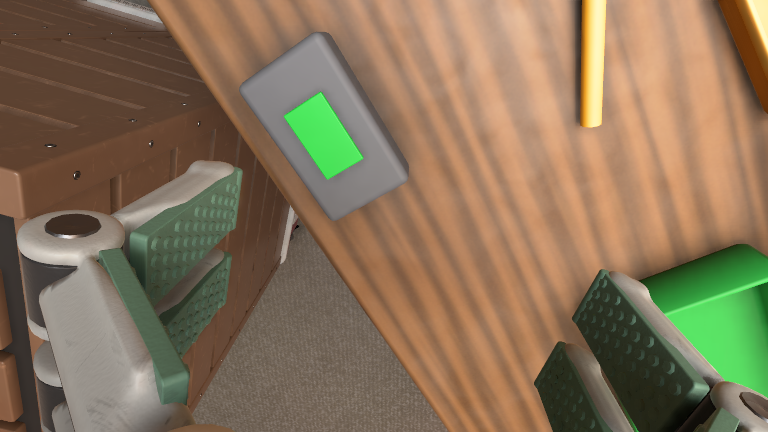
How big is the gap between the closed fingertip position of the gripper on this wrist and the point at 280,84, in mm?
151

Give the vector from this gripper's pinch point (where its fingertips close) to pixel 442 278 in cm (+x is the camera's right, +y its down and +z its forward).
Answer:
(3.8, 2.5, 17.5)

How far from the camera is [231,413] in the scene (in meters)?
1.530

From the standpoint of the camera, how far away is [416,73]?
0.250 m

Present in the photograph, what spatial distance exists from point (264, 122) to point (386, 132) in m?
0.073

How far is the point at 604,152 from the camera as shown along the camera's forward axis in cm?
26.1

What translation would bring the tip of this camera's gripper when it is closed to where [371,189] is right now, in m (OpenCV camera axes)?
(-0.014, -0.039, 0.117)

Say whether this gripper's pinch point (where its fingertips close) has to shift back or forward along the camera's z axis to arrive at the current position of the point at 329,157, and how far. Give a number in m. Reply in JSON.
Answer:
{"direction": "forward", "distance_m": 0.108}

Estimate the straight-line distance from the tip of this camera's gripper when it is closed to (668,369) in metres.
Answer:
0.073

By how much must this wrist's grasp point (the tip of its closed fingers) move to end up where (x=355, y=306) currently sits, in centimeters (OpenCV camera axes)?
(-9.6, 26.3, 115.1)

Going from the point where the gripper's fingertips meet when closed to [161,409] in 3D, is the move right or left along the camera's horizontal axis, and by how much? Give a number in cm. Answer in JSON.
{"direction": "left", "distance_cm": 3.6}

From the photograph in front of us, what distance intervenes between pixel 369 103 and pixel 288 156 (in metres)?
0.059

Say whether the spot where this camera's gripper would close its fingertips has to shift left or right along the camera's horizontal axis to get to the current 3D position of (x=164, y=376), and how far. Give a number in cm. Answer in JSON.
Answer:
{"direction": "left", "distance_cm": 3.5}

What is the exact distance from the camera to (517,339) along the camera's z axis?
12.88 inches

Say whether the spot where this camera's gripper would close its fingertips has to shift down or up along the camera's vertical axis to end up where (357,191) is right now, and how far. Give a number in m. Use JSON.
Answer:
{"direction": "up", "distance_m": 0.038}

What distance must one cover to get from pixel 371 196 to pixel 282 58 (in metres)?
0.094

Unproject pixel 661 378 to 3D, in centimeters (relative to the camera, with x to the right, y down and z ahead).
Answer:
(6.3, 3.7, 9.3)

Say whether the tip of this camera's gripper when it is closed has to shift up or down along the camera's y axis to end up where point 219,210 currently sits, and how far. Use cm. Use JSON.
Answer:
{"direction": "up", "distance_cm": 2.4}

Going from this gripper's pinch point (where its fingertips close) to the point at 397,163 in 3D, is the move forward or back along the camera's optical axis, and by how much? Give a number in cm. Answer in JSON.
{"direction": "forward", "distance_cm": 11.1}

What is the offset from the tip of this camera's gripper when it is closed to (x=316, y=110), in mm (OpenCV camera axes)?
(-44, -83, 97)
